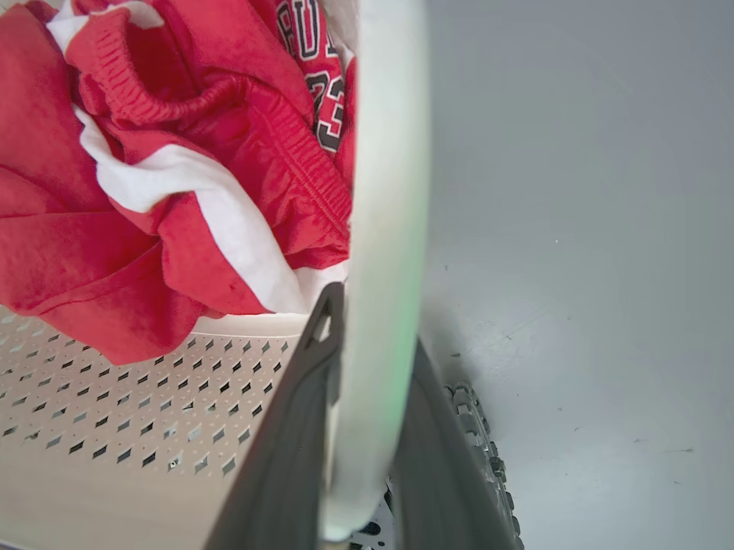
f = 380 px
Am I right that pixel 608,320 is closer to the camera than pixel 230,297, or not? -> No.
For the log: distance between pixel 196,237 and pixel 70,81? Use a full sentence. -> The real-world distance between pixel 196,237 and pixel 70,81 is approximately 93 millimetres.
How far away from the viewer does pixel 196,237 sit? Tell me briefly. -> The depth at pixel 196,237 is 171 millimetres.
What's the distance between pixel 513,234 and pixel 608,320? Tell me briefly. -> distance from pixel 513,234 to pixel 608,320 is roughly 152 millimetres
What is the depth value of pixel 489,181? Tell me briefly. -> The depth at pixel 489,181 is 428 millimetres.
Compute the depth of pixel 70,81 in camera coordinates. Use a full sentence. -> As far as I can tell, pixel 70,81 is 165 millimetres from the camera.
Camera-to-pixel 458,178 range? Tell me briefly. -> The photo places pixel 458,178 at a depth of 433 millimetres.
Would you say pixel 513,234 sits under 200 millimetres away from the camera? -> No.
